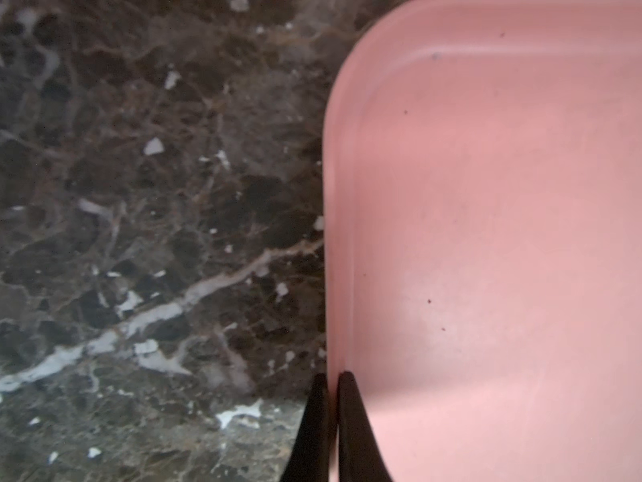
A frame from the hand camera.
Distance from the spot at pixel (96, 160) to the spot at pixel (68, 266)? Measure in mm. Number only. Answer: 35
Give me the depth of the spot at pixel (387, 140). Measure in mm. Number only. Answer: 85
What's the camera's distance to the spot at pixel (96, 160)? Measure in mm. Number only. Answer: 88
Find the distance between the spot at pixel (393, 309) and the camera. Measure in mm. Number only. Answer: 95
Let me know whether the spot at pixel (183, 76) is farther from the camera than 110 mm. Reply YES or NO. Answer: NO.
